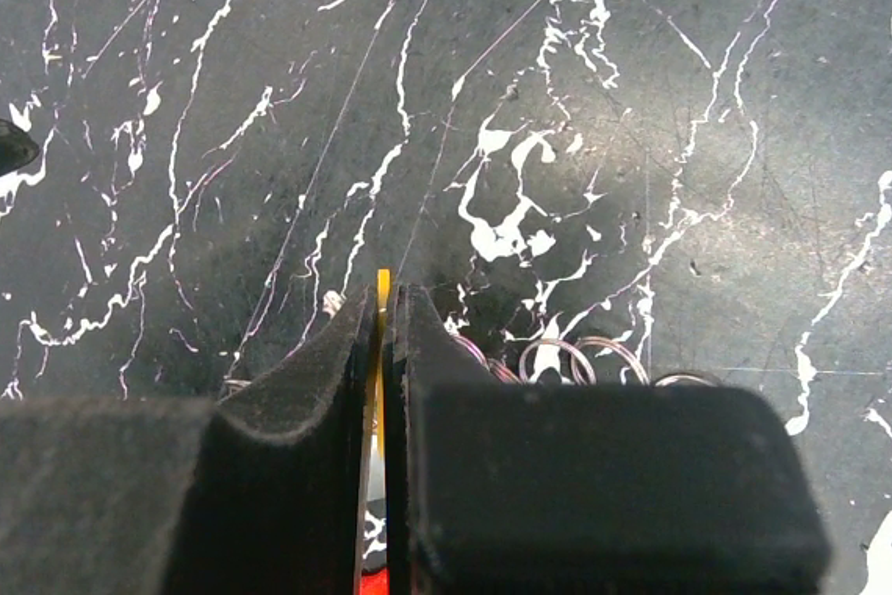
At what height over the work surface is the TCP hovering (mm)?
45 mm
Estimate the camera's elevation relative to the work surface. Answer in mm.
185 mm
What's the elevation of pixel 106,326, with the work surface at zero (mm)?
0 mm
